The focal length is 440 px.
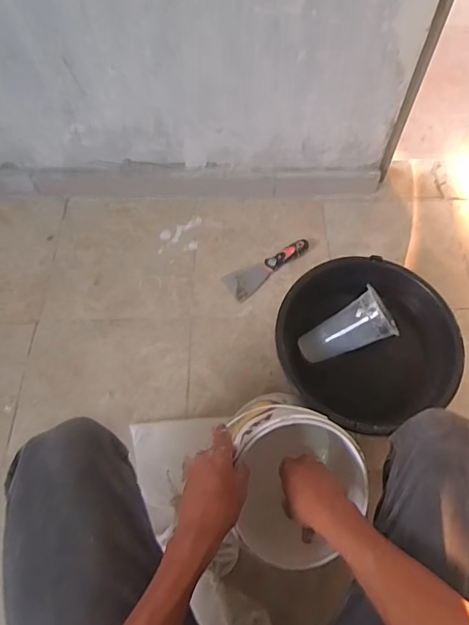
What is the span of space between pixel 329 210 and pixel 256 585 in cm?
72.1

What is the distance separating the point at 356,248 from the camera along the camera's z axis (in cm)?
91.8

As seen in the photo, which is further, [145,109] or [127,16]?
[145,109]

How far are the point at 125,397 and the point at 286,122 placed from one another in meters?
0.594

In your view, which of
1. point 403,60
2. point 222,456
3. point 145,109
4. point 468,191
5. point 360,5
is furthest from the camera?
point 468,191

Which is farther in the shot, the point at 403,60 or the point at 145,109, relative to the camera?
the point at 145,109

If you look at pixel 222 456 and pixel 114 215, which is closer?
pixel 222 456

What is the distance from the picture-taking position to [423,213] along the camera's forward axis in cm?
94.0

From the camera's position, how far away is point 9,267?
2.938 feet

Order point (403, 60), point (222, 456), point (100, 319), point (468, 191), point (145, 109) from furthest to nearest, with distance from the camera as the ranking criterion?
1. point (468, 191)
2. point (100, 319)
3. point (145, 109)
4. point (403, 60)
5. point (222, 456)

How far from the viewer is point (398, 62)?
692 millimetres

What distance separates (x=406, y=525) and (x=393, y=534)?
0.67 inches

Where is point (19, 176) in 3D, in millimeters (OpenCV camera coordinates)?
(-445, -290, 918)

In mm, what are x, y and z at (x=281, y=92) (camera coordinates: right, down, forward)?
(86, -402, 749)

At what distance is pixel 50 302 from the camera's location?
87.0 centimetres

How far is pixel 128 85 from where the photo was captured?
73.6 cm

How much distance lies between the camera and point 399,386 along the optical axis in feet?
2.475

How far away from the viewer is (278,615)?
683 millimetres

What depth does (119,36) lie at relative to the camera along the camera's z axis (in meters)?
0.657

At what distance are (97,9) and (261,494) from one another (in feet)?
2.612

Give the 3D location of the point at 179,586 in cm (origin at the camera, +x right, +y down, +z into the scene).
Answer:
(-4.8, 24.7, 43.1)

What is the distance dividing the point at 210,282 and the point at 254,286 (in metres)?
0.090

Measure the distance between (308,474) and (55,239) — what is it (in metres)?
0.690
